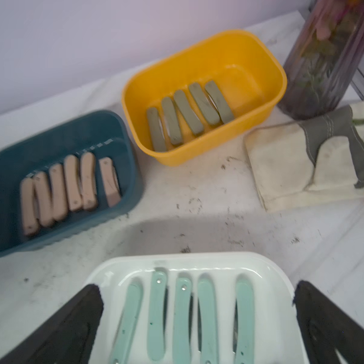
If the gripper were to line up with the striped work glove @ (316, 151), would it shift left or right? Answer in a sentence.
For alignment with the striped work glove @ (316, 151), the direction of travel is right.

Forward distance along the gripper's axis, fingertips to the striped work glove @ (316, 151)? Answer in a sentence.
Looking down the gripper's axis, the fingertips are behind the striped work glove @ (316, 151) by 9.2 inches.

